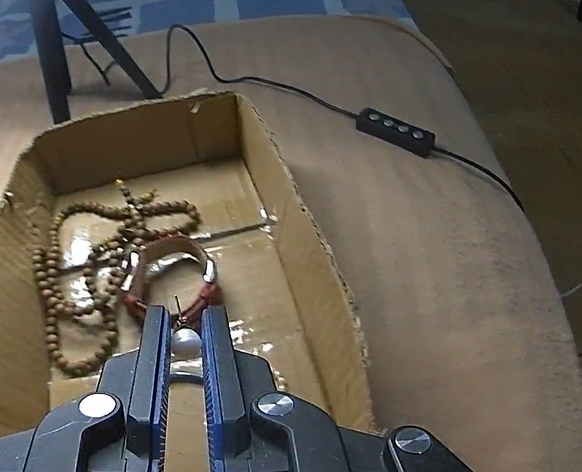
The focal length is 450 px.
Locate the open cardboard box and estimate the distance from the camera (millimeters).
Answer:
(2,272), 213 millimeters

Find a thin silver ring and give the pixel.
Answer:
(187,377)

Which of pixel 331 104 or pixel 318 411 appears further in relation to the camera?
pixel 331 104

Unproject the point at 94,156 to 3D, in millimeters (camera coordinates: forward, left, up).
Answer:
(302, 144, 59)

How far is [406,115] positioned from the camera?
15.36 inches

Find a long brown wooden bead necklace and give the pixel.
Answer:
[85, 259]

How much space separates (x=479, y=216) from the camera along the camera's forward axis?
318 mm

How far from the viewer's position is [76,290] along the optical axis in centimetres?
26.1

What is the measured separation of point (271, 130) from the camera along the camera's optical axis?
1.214 ft

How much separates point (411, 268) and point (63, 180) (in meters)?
0.261

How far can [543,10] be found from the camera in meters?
1.369

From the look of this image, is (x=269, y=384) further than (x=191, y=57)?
No

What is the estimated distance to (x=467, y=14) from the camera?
50.41 inches

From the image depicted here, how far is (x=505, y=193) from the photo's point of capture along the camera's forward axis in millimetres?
335

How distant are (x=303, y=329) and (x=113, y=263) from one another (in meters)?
0.126

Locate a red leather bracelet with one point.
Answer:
[172, 272]

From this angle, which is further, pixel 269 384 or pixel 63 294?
pixel 63 294

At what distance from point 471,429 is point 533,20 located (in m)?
1.591

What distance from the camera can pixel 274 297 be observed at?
26.7 cm

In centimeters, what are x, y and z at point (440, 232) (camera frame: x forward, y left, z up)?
(30.7, -10.8, 0.1)

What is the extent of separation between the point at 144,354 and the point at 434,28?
1.367 m
